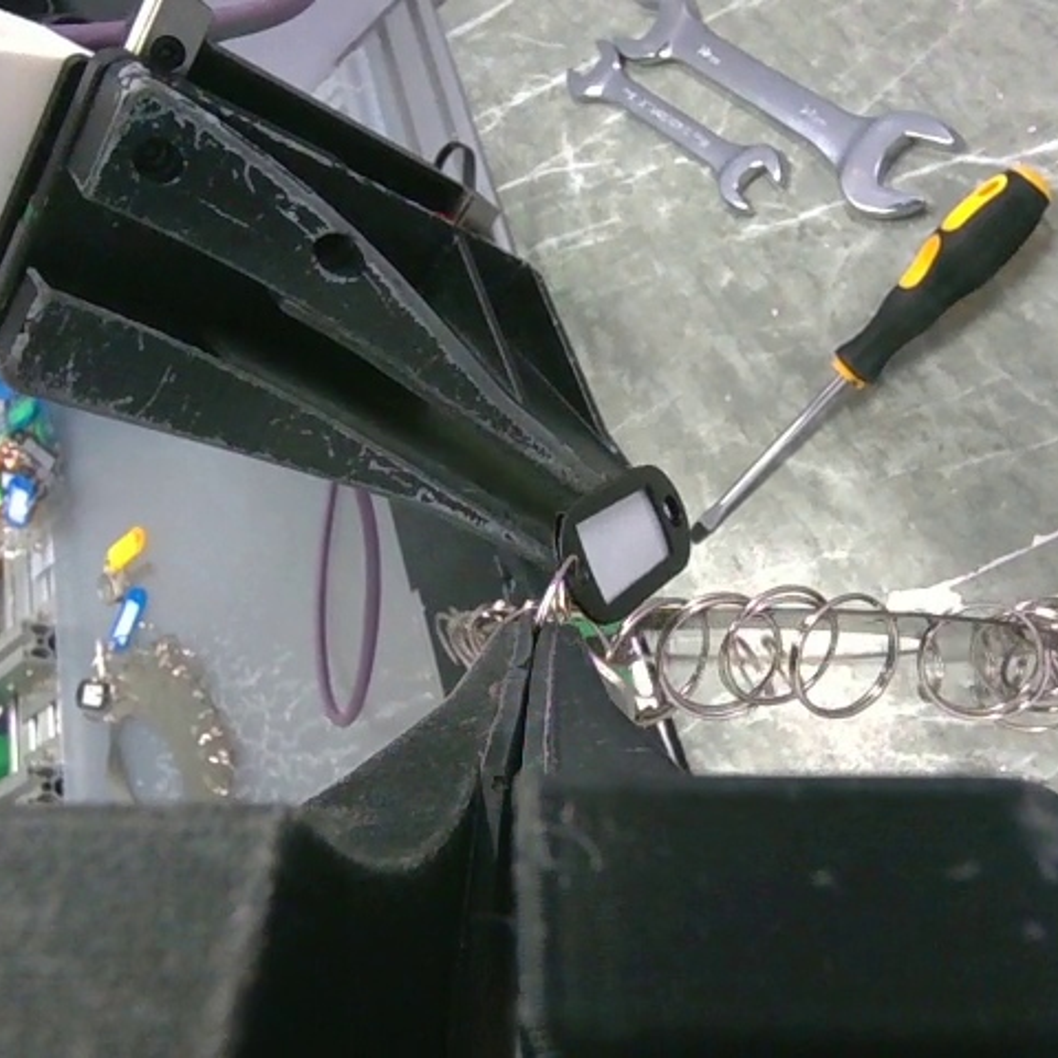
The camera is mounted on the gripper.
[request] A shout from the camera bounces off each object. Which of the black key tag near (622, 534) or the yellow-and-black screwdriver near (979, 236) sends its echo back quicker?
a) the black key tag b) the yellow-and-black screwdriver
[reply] a) the black key tag
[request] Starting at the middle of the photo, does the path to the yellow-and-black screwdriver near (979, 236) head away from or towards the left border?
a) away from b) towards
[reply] a) away from
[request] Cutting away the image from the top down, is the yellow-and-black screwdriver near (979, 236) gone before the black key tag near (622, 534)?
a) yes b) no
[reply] a) yes
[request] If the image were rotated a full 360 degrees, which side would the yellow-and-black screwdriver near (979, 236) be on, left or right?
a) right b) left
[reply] a) right
